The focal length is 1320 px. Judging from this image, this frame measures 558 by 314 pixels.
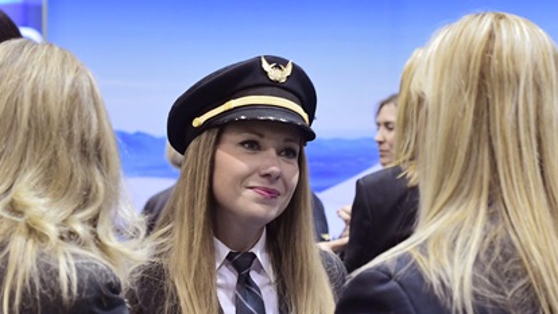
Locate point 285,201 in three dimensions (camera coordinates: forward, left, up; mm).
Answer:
(2245, -11, -76)

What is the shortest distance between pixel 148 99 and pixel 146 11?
369 millimetres

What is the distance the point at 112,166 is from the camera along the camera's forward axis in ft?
6.06

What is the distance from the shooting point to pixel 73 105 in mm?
1792

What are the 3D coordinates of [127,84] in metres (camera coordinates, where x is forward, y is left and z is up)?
(5.64, 0.64, 0.31)

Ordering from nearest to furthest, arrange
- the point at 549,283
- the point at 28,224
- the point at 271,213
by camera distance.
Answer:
1. the point at 549,283
2. the point at 28,224
3. the point at 271,213

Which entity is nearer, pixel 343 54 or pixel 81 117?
pixel 81 117

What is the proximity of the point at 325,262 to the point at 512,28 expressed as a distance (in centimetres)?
96

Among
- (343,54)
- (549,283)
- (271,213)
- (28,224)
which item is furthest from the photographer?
(343,54)

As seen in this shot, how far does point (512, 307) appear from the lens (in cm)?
143

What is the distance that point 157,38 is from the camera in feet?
18.5

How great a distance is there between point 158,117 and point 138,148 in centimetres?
16

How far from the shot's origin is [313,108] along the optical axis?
92.3 inches

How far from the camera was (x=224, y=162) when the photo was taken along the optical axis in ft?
7.34

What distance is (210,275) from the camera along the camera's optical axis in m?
2.16

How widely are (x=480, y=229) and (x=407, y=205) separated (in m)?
2.23

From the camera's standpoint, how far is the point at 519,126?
1492 mm

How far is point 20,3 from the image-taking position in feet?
29.4

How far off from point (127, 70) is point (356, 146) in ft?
3.35

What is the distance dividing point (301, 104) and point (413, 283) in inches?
37.2

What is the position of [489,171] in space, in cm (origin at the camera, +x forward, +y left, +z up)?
(149, -24, -2)

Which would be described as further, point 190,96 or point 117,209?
point 190,96

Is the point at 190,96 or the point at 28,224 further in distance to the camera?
the point at 190,96
